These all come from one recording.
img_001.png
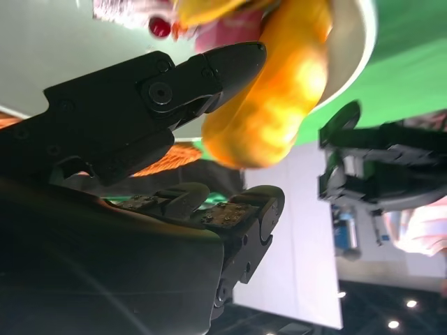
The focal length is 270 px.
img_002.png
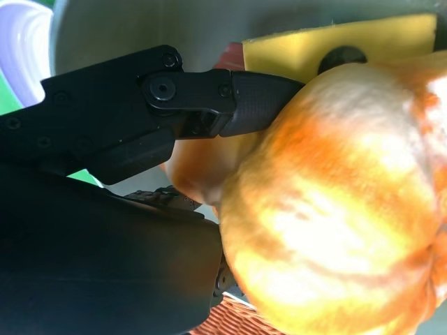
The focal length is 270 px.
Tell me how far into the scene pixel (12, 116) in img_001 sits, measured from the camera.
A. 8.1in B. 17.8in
A
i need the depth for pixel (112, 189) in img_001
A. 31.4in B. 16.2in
A
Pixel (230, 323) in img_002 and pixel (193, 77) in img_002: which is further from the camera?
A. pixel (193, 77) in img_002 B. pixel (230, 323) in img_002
B
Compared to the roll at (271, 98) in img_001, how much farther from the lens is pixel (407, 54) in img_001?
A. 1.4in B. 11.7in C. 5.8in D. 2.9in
C
